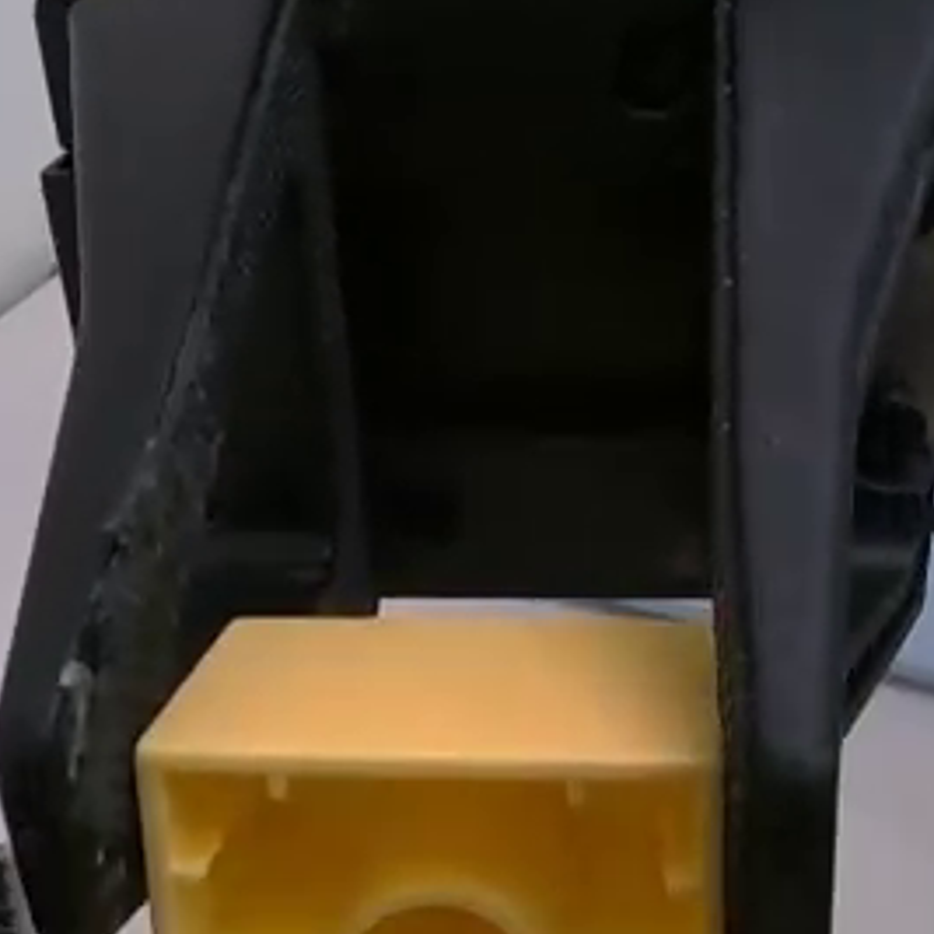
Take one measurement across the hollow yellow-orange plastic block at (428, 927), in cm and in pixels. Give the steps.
Real size ≈ 3.1 cm
Edges: (155, 927), (718, 927)
Apparent size = 718 − 155 = 563 px
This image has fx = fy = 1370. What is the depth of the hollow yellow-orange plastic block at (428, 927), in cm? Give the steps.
Distance = focal length × real size ÷ apparent size = 1370 × 3.1 ÷ 563 = 7.5 cm
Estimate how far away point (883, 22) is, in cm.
10.7
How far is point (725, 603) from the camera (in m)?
0.073
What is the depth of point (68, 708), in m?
0.072
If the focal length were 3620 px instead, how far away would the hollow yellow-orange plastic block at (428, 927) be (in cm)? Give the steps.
Distance = focal length × real size ÷ apparent size = 3620 × 3.1 ÷ 563 = 19.9 cm
